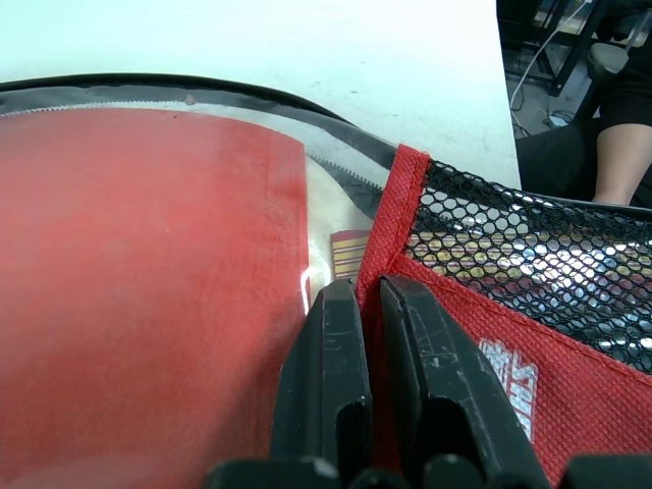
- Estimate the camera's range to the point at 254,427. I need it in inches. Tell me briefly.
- The point at 254,427 lies at roughly 3.1 in from the camera.
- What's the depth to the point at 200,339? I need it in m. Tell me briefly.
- The range from the camera to the point at 200,339 is 0.087 m.
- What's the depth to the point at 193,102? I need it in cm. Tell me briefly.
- From the viewpoint of this photo, the point at 193,102 is 16.0 cm away.
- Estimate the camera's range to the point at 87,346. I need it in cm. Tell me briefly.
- The range from the camera to the point at 87,346 is 8.3 cm.
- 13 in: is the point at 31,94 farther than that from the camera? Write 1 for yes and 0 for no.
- 0
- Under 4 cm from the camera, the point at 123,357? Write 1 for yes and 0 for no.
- 0
